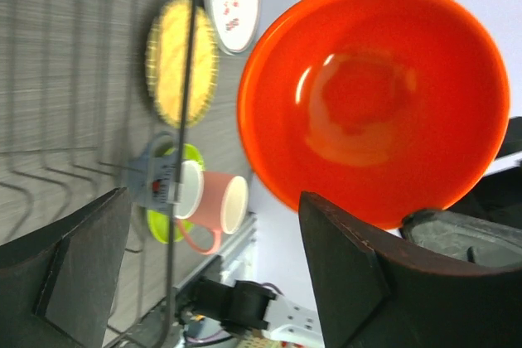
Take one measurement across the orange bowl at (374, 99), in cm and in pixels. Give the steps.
Actual size: about 11.4 cm
Edges: (243, 73), (506, 129)
Size in the image = sqrt((506 - 243)^2 + (129 - 73)^2) = 269 px
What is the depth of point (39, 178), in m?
0.34
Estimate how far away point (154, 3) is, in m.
0.46
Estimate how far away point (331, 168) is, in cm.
19.3
